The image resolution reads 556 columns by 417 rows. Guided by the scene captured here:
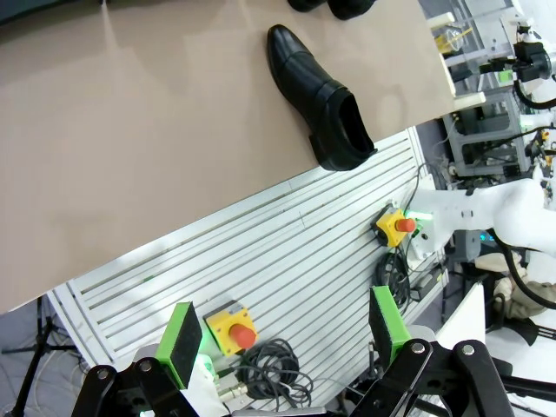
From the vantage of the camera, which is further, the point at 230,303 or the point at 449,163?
the point at 449,163

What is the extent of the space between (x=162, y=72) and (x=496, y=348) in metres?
2.823

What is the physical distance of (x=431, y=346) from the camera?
9.4 centimetres

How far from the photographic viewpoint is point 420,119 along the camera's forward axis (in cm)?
72.5

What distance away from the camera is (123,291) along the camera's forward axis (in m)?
0.500

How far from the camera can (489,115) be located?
2254mm

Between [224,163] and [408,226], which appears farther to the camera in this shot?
[408,226]

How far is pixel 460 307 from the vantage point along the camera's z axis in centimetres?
96.3

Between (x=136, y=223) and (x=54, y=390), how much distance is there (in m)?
1.244

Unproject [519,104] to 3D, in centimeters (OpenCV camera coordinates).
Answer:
(183.0, -83.3, 181.0)

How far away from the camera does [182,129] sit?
0.418m

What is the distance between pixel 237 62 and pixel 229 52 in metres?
0.020

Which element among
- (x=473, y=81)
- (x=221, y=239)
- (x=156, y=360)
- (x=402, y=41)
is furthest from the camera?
(x=473, y=81)

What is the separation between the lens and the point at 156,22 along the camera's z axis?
1.262 ft

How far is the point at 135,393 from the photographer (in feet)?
0.298

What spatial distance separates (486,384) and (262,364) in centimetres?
63.5

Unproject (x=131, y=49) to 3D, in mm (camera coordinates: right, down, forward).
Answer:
(-209, -232, 369)
